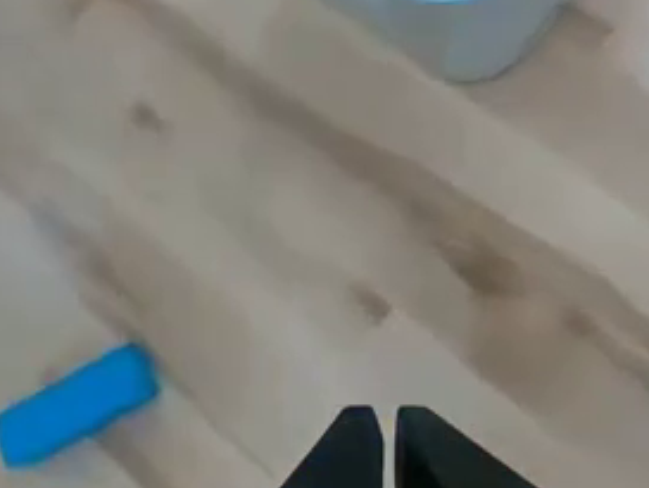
**Question:** Ignore everything else; how wide is the blue block at pixel [70, 413], in m? Digits only.
**Answer:** 0.027

**Question:** What's the distance from my viewpoint to the blue block at pixel [70, 413], in m? Digits only.
**Answer:** 0.335

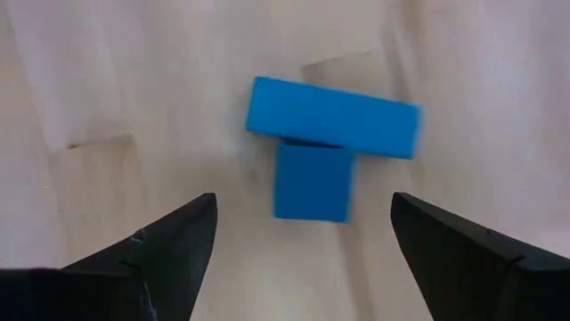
**Question:** Ignore everything else; how wide is the blue cube at pixel [313, 168], in m? Digits only.
**Answer:** 0.028

**Question:** What's the distance from my viewpoint to the blue cube at pixel [313, 168], in m? Digits only.
**Answer:** 0.110

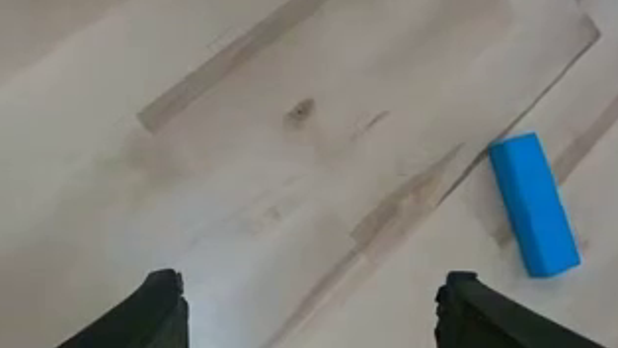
**Question:** What's the distance from my viewpoint to the blue block, in m? Digits only.
**Answer:** 0.339

